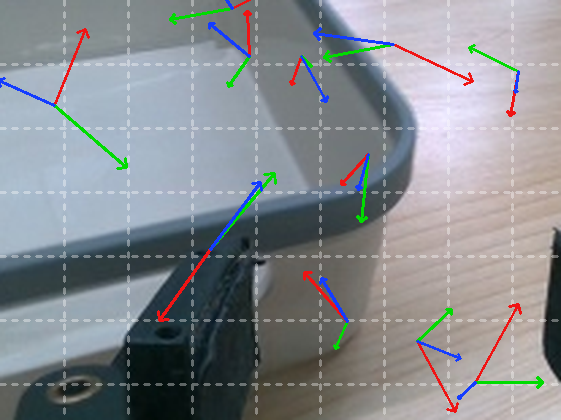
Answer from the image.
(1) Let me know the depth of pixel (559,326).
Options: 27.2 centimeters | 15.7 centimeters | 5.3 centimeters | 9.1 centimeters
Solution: 9.1 centimeters
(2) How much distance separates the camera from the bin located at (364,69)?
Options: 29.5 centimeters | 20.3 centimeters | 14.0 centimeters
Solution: 20.3 centimeters
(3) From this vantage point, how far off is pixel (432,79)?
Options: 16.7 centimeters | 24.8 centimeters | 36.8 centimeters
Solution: 36.8 centimeters
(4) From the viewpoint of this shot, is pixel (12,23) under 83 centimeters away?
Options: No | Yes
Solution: Yes
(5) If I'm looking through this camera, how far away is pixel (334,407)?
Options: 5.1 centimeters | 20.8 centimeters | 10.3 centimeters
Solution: 20.8 centimeters
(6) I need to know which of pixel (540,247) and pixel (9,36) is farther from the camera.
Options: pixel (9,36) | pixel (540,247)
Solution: pixel (9,36)
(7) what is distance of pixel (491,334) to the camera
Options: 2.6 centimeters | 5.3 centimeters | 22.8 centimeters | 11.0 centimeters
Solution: 22.8 centimeters
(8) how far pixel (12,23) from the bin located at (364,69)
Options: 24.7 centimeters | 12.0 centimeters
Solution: 24.7 centimeters
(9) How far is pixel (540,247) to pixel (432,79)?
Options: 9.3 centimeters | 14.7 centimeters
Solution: 14.7 centimeters
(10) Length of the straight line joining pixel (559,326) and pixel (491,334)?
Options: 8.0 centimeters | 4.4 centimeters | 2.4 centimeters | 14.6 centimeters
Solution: 14.6 centimeters
